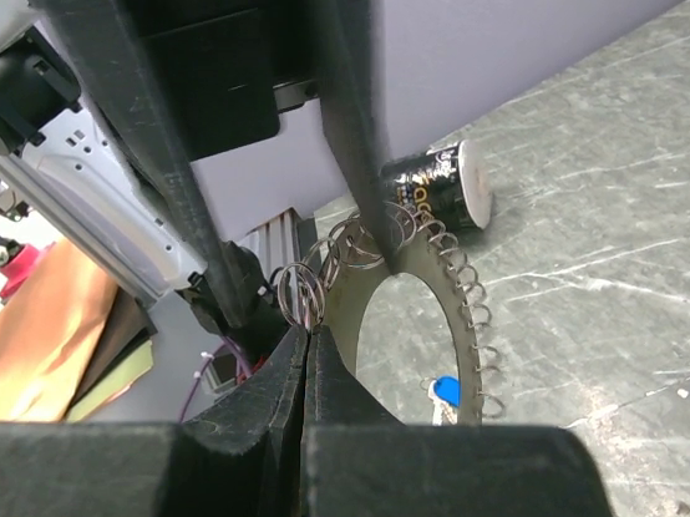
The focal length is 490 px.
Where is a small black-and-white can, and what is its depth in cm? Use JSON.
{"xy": [444, 182], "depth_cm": 51.7}
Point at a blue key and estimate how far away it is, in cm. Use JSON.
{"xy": [446, 385], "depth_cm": 43.7}
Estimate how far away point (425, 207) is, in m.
0.533
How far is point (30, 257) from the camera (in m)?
1.328
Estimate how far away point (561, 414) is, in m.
0.374
